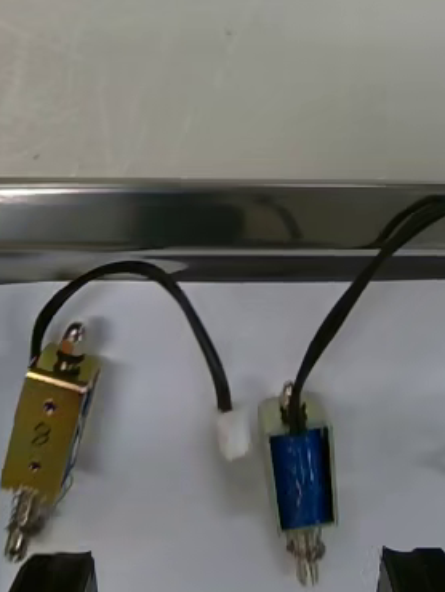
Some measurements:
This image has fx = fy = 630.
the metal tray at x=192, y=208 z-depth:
11.6cm.
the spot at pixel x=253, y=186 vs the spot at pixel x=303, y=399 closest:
The spot at pixel x=253, y=186.
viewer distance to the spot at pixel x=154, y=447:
15.6cm.
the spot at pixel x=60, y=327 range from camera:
14.5cm.
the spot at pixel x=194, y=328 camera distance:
14.8cm.
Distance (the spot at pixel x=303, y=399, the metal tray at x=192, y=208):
6.3cm.
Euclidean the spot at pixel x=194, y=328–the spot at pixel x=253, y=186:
4.4cm.
